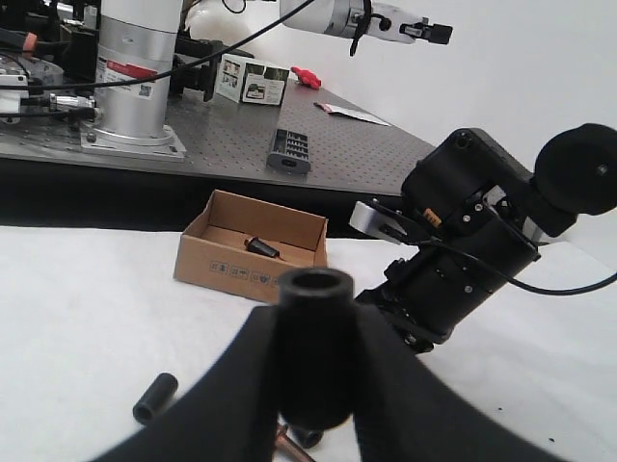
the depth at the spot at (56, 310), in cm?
Estimated at 40.0 cm.
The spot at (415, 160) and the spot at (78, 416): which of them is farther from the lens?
The spot at (415, 160), I'd say.
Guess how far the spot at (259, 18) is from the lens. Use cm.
Roughly 209.4 cm from the viewpoint.
